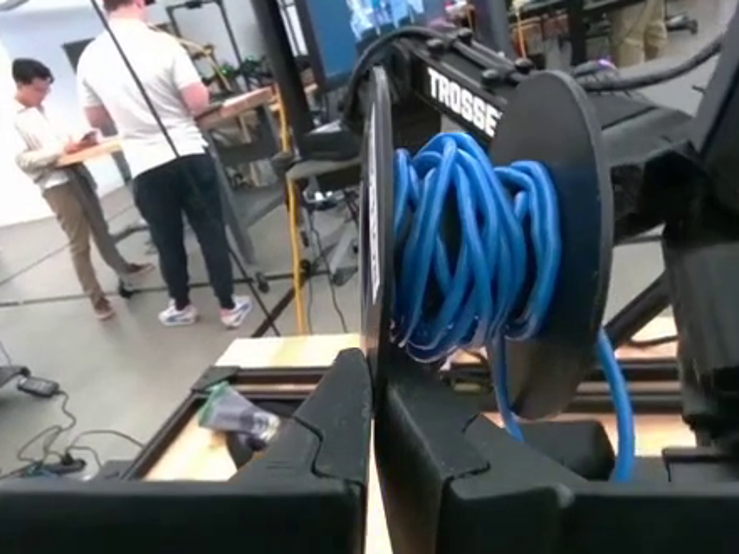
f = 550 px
[request] Now determine: the black two-disc reel at pixel (x=578, y=224) or the surface at (x=192, y=427), which is farther from the camera?
[reply] The surface at (x=192, y=427).
[request] From the black two-disc reel at pixel (x=578, y=224), how far is the surface at (x=79, y=527) (cm)?
[reply] 9.6 cm.
[request] Does the surface at (x=113, y=371) fall at a range of less than 100 cm from the camera?
[reply] No.
[request] What depth would a depth sensor at the camera report for the surface at (x=336, y=49) (cm)?
[reply] 88.4 cm.
